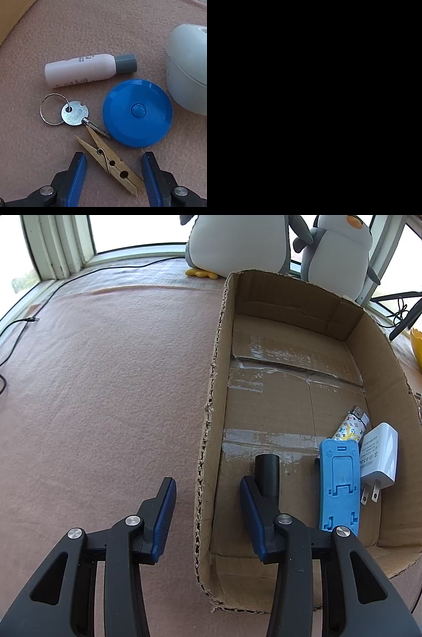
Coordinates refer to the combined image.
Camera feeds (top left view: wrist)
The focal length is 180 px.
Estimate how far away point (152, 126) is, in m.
0.119
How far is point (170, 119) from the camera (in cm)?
12.1
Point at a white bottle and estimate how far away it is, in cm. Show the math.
Position in the image: (83, 69)
Edge pixels: (44, 76), (137, 60)
Size in pixels = √((137 - 44)² + (76 - 60)²) = 94 px
Physical size ≈ 7.1 cm
Distance from the camera = focal length × physical size / size in pixels = 180 × 7.1 / 94 = 13.6 cm
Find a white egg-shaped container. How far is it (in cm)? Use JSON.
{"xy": [205, 67], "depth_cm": 8.8}
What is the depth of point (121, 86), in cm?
12.9
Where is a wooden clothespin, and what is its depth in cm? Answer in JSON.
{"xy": [112, 165], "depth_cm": 12.1}
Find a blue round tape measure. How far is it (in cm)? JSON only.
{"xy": [137, 112], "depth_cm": 12.2}
